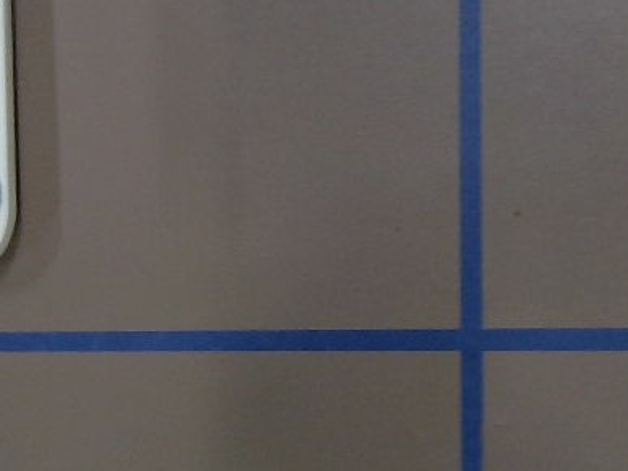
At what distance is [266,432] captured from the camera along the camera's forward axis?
356 millimetres

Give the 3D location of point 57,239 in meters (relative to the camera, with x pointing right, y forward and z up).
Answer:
(-0.130, 0.385, -0.002)

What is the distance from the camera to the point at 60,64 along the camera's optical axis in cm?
39.0

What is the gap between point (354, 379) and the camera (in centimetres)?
34.9

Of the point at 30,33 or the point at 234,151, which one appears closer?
the point at 234,151

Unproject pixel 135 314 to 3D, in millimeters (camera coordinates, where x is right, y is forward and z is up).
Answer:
(-88, 374, -39)

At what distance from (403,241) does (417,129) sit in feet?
0.173

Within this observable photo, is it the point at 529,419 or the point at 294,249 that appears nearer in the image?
the point at 529,419

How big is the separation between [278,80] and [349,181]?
61 mm

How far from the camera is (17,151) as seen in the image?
0.392 meters

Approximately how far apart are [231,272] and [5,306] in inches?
4.76

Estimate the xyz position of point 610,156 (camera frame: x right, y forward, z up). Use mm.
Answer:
(132, 331, 35)

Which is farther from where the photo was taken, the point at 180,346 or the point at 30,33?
the point at 30,33

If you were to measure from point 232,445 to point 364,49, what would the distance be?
0.199 metres

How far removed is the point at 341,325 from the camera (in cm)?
35.2

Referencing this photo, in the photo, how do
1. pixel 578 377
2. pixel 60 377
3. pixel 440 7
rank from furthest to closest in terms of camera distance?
1. pixel 60 377
2. pixel 440 7
3. pixel 578 377

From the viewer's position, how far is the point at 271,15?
368 mm

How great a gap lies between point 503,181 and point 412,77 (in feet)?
0.212

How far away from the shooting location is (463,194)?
34.4cm

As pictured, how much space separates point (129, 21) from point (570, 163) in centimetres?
22.7

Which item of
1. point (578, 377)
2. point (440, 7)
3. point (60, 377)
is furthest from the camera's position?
point (60, 377)

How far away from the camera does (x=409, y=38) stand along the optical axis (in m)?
0.353

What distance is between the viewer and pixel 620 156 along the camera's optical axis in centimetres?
33.0
